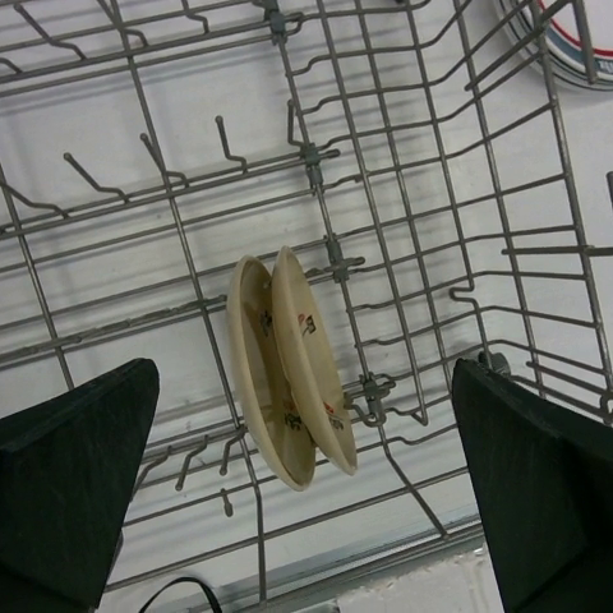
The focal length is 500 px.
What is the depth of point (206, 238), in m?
0.401
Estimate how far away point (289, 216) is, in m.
0.409
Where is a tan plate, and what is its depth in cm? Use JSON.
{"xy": [281, 434], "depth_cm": 26.3}
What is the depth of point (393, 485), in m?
0.451
